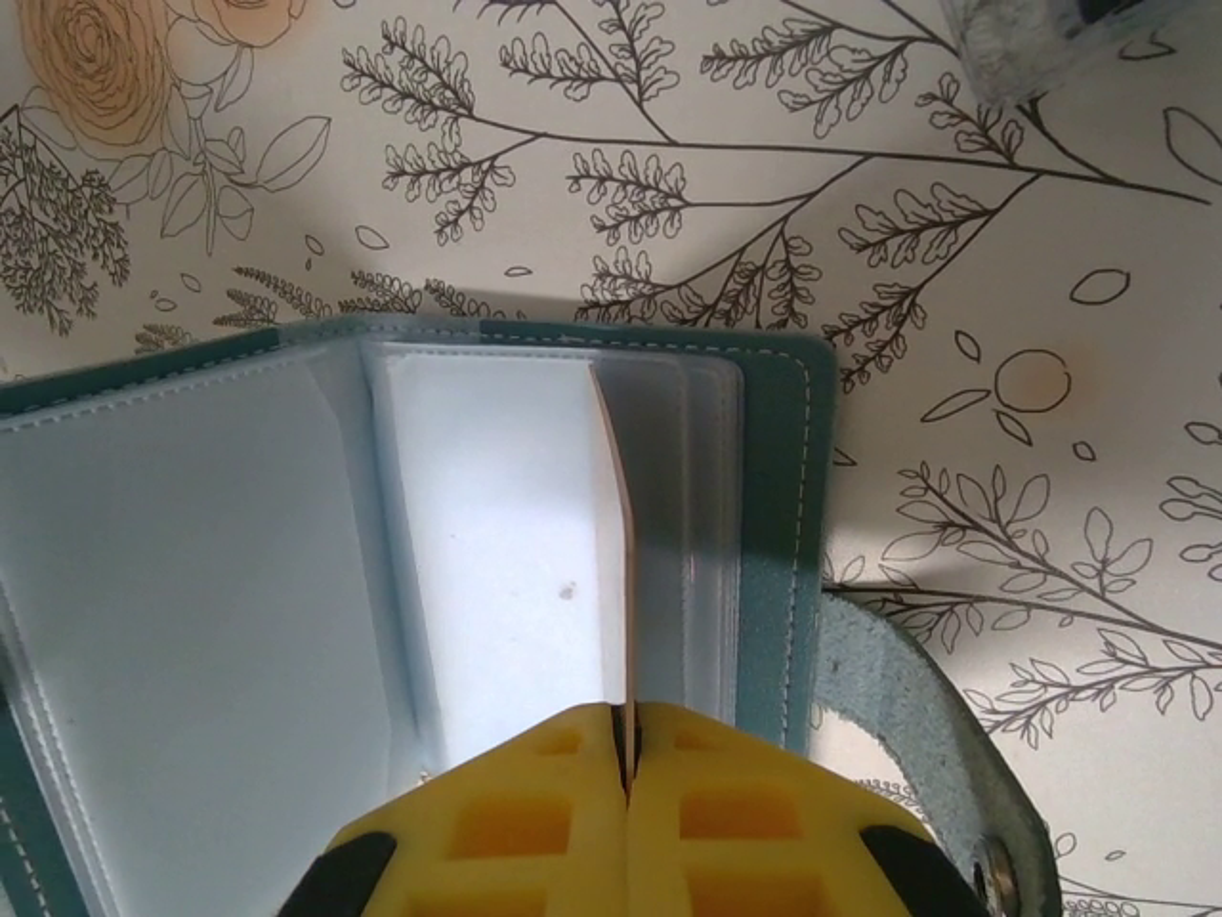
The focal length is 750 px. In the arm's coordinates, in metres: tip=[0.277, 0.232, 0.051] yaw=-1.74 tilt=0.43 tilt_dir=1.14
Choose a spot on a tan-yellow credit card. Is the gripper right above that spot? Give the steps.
Tan-yellow credit card: pixel (619, 554)
Going straight down, the gripper lands at: (705, 612)
Gap right in the picture ~ -0.014 m
Gap up in the picture ~ 0.010 m
Picture right, in the arm's axes = (cos(yaw), sin(yaw)) = (cos(-1.74), sin(-1.74)) = (-0.168, -0.986)
Picture up, in the arm's axes = (-sin(yaw), cos(yaw)) = (0.986, -0.168)
Move = gap right * picture right + gap up * picture up = -0.014 * (-0.168, -0.986) + 0.010 * (0.986, -0.168) = (0.012, 0.012) m
Target = tip + move = (0.277, 0.232) + (0.012, 0.012) = (0.289, 0.244) m
Length of the move = sqrt(0.012**2 + 0.012**2) = 0.017 m
Lined up (within 0.02 m)? 0.017 < 0.02, so yes
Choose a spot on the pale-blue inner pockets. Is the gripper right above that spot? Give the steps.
Pale-blue inner pockets: pixel (268, 574)
Going straight down, the gripper lands at: (705, 612)
Gap right in the picture ~ -0.064 m
Gap up in the picture ~ 0.008 m
Picture right, in the arm's axes = (cos(yaw), sin(yaw)) = (cos(-1.74), sin(-1.74)) = (-0.168, -0.986)
Picture up, in the arm's axes = (-sin(yaw), cos(yaw)) = (0.986, -0.168)
Move = gap right * picture right + gap up * picture up = -0.064 * (-0.168, -0.986) + 0.008 * (0.986, -0.168) = (0.019, 0.062) m
Target = tip + move = (0.277, 0.232) + (0.019, 0.062) = (0.296, 0.294) m
Length of the move = sqrt(0.019**2 + 0.062**2) = 0.065 m
Lined up (within 0.02 m)? 0.065 >= 0.02, so no
